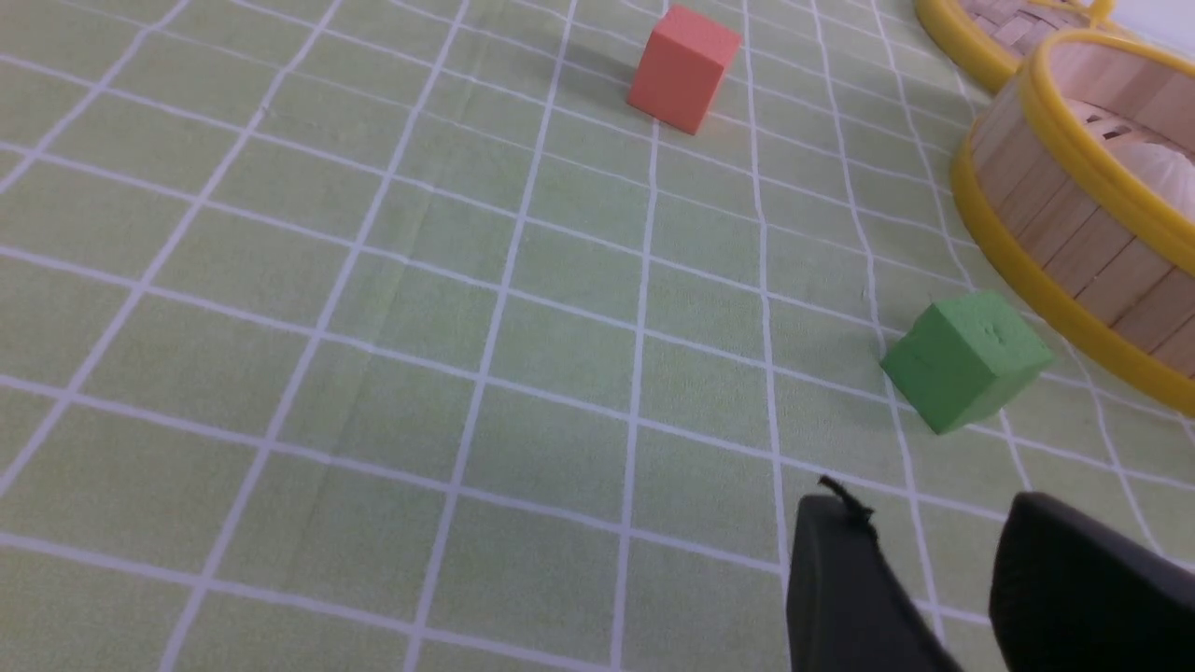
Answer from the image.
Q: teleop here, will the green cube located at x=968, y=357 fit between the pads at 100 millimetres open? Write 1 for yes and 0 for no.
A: 1
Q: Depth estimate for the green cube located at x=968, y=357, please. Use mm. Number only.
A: 283
